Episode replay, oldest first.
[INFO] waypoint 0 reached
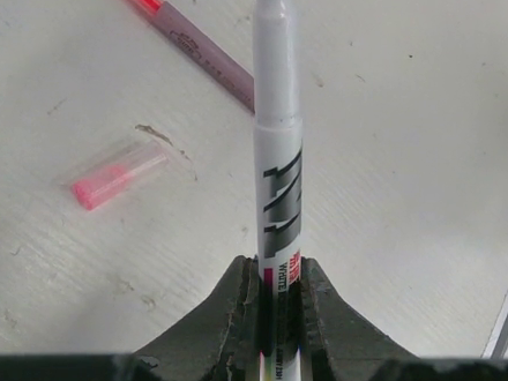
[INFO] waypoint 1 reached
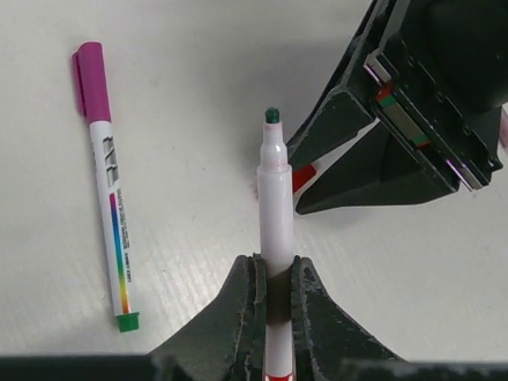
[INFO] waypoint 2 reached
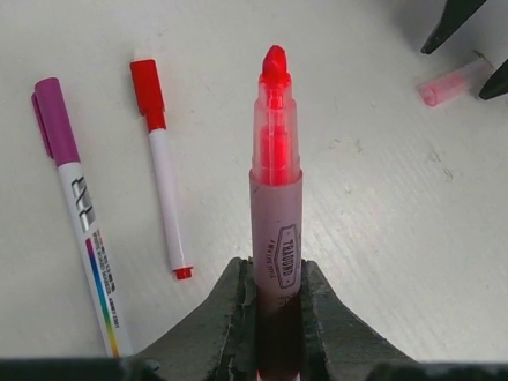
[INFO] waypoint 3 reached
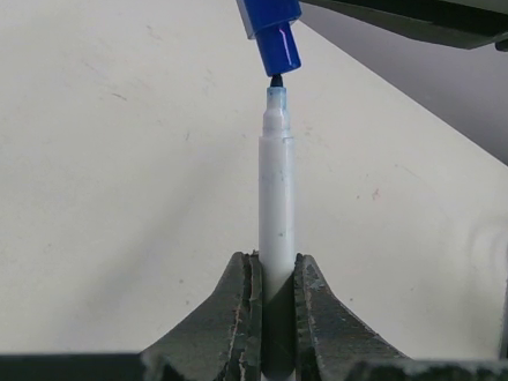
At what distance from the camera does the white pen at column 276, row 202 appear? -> about 12.8 cm
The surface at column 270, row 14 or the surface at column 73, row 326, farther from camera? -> the surface at column 73, row 326
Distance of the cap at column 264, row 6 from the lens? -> about 11.9 cm
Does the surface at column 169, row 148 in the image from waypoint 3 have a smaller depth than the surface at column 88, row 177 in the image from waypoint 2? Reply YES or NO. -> NO
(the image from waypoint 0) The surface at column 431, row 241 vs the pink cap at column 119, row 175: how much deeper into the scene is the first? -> about 8.4 cm
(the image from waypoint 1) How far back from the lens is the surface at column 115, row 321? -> about 23.0 cm
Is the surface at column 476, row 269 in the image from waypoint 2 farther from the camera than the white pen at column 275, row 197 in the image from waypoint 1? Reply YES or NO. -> YES
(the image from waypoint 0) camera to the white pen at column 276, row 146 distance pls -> about 10.0 cm
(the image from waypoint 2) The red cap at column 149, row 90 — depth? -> about 24.2 cm
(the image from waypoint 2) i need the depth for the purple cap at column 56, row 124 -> about 23.7 cm
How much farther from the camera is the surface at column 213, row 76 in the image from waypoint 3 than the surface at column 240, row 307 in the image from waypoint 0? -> 41.8 cm
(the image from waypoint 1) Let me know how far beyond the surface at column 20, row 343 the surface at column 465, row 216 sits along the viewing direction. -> about 11.4 cm
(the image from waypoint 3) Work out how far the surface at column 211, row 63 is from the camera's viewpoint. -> about 53.0 cm
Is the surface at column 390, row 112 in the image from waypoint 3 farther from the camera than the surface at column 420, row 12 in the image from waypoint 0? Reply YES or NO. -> YES
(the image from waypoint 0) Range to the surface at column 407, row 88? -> about 30.2 cm
